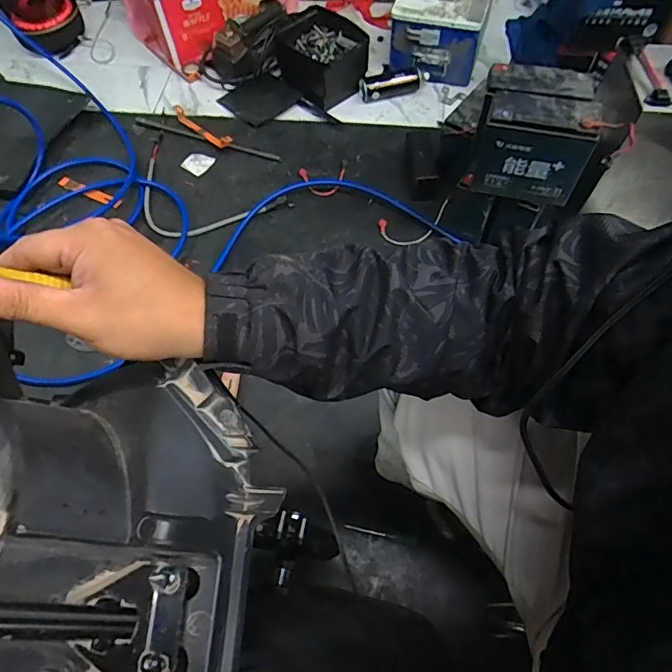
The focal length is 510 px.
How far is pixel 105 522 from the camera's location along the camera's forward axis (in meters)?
0.286

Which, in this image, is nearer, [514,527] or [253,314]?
[253,314]

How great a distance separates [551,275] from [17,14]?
66.75 inches

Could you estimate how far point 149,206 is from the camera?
3.939 ft

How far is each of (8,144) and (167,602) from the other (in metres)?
1.341

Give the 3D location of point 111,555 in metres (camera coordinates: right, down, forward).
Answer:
(-0.129, 0.126, 0.289)

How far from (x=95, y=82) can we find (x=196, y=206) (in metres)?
0.562

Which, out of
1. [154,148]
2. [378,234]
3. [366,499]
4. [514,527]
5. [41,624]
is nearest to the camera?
[41,624]

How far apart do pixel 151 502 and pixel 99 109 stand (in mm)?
1372

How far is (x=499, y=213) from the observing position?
1.015 meters

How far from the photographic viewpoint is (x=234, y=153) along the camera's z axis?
1.255m

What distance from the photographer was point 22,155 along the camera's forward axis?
1224mm

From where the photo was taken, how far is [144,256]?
1.011 ft

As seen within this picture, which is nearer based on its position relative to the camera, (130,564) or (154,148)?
(130,564)

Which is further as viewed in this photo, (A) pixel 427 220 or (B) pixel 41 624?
(A) pixel 427 220

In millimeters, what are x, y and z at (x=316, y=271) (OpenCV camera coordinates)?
(-13, -44, 341)

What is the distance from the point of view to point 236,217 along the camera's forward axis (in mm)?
1172

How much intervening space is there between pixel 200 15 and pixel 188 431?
1.390 meters

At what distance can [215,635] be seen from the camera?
11.23 inches

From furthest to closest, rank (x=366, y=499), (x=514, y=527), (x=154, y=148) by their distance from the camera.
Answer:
(x=154, y=148) → (x=366, y=499) → (x=514, y=527)

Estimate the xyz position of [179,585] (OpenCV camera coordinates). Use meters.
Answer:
(-0.090, 0.144, 0.292)

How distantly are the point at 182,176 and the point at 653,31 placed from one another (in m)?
1.128

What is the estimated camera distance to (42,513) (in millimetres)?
270
